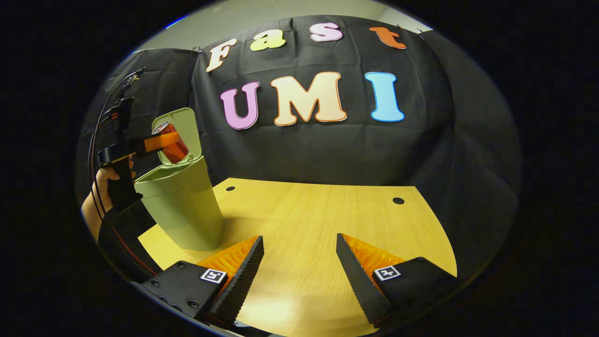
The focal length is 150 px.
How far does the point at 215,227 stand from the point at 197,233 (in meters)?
0.081

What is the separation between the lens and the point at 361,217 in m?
0.511

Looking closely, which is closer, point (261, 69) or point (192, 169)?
point (192, 169)

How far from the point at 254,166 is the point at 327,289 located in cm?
79.5

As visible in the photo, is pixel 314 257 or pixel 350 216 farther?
pixel 350 216

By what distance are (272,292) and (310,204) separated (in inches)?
16.45

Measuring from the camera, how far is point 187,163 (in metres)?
0.399

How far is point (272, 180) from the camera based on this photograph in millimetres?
893

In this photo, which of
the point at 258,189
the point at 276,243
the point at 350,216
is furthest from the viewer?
the point at 258,189

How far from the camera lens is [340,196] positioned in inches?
25.83

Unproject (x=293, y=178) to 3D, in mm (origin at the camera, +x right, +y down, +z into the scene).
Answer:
(-17, -32, 846)

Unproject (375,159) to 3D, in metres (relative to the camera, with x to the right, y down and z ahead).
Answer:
(0.379, -0.130, 0.667)

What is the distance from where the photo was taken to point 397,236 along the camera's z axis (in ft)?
1.273

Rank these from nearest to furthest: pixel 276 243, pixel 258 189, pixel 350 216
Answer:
pixel 276 243, pixel 350 216, pixel 258 189

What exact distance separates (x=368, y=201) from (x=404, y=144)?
14.39 inches

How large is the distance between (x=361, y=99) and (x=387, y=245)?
66.5 cm

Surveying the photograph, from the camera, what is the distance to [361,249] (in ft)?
0.359

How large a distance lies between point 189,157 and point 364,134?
0.709 m

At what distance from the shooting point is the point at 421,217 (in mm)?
433

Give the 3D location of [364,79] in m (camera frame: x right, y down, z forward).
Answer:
(0.314, -0.543, 0.502)

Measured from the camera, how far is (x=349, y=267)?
10.6 centimetres

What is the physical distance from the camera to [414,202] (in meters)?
0.531

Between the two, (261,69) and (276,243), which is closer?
(276,243)
